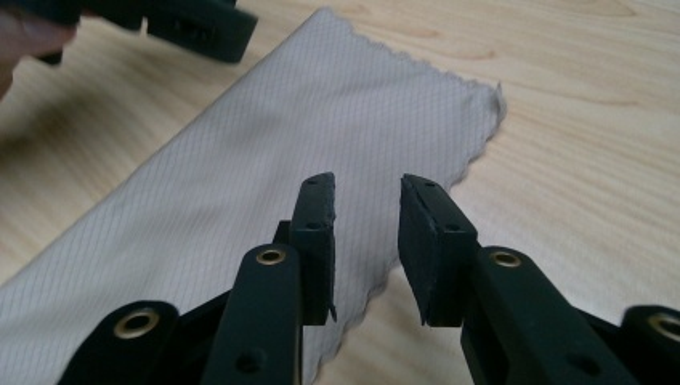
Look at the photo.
**Question:** How far does the camera sit from point (667, 141) (cm)? Use a full sentence.
**Answer:** The depth of point (667, 141) is 14.1 cm.

**Question:** Is the camera more than 11 cm away from point (116, 109)? (yes/no)
**Answer:** yes

**Question:** In this picture, how far from the camera is point (619, 58) (cm)? Use a full sentence.
**Answer:** From where the picture was taken, point (619, 58) is about 16.6 cm away.

**Question:** How far does the camera sit from point (350, 329) (cm)? Use a full sentence.
**Answer:** Point (350, 329) is at a depth of 12.0 cm.

**Question:** Distance of point (116, 109) relative to point (350, 329) (cm)? Use a full sentence.
**Answer:** Point (350, 329) and point (116, 109) sit about 17.5 cm from each other.

**Question:** What depth would a depth sensor at the camera report for point (429, 233) (cm)? Use a full sentence.
**Answer:** The distance between the lens and point (429, 233) is 7.4 cm.

**Question:** How far does point (496, 254) sit from point (429, 233) (cm)? Use a full sentence.
**Answer:** The Euclidean distance from point (429, 233) to point (496, 254) measures 1.4 cm.

**Question:** How much distance separates the camera from point (542, 44) (cm)? Use a full sentence.
**Answer:** Point (542, 44) lies at roughly 17.7 cm from the camera.

